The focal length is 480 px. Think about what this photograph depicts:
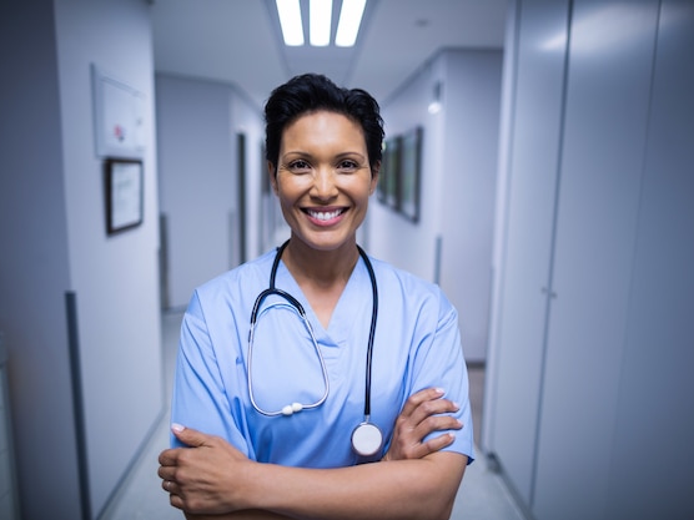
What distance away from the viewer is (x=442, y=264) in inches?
135

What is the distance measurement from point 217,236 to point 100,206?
279cm

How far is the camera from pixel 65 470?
1.68m

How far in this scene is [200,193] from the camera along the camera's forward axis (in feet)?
14.7

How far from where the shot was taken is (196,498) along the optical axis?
0.77 metres

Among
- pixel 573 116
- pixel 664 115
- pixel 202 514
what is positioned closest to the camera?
pixel 202 514

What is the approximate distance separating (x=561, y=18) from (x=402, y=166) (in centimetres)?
314

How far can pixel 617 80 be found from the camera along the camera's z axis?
1320 mm

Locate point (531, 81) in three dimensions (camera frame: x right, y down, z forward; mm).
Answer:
(728, -707, 1894)

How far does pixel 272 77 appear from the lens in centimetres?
445

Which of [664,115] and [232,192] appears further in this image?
[232,192]

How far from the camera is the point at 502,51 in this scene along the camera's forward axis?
3248 mm

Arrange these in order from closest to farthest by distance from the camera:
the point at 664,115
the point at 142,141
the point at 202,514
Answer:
the point at 202,514 → the point at 664,115 → the point at 142,141

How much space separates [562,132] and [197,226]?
3.57 m

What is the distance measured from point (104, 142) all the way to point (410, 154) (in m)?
3.05

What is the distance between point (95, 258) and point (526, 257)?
166 centimetres

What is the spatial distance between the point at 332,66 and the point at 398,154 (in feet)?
4.75

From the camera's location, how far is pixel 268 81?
4641mm

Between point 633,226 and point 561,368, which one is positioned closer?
point 633,226

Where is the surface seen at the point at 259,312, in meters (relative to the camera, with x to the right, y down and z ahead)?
(-0.17, 0.10, 0.94)

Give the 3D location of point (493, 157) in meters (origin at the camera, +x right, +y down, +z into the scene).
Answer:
(1.03, -0.72, 3.35)

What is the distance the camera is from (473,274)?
346cm

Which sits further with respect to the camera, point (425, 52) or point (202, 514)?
point (425, 52)
